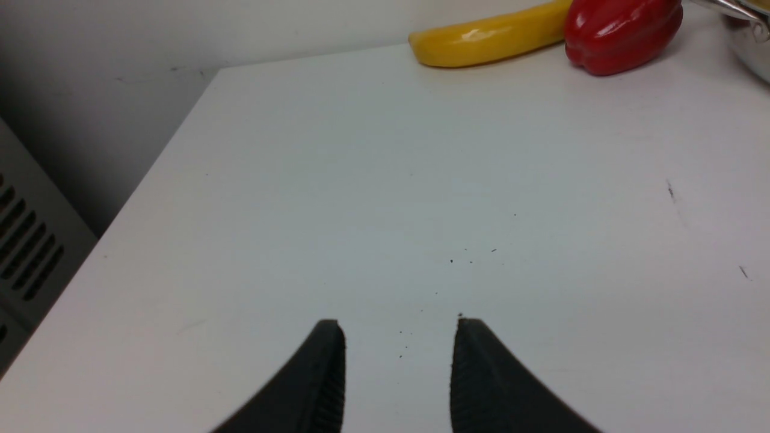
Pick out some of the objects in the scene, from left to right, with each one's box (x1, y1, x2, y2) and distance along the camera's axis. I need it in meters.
yellow squash: [408, 0, 572, 67], 0.455 m
red bell pepper: [564, 0, 683, 76], 0.403 m

